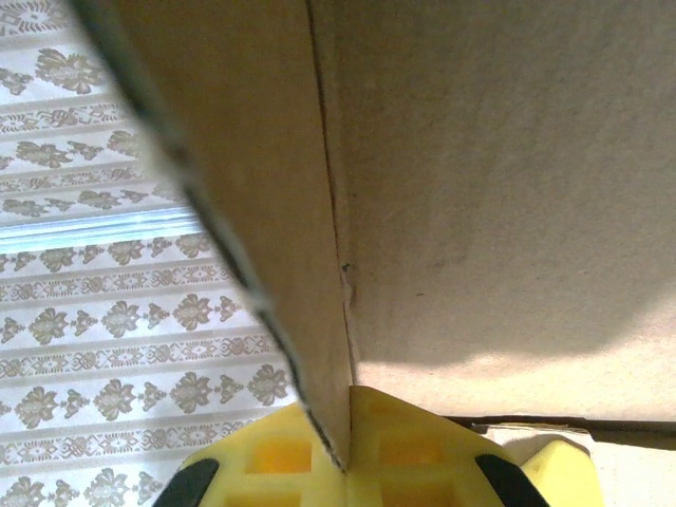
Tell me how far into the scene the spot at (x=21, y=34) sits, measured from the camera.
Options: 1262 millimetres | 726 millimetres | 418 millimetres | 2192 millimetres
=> 418 millimetres
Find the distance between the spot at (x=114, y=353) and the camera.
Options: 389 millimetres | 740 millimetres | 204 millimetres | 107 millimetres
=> 740 millimetres
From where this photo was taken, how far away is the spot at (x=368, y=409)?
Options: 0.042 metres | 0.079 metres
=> 0.079 metres
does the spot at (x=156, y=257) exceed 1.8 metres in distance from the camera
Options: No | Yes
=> No
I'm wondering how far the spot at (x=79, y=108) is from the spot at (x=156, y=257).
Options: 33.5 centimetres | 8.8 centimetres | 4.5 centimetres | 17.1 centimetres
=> 33.5 centimetres
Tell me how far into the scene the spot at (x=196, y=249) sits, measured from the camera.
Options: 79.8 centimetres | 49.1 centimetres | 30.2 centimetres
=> 79.8 centimetres
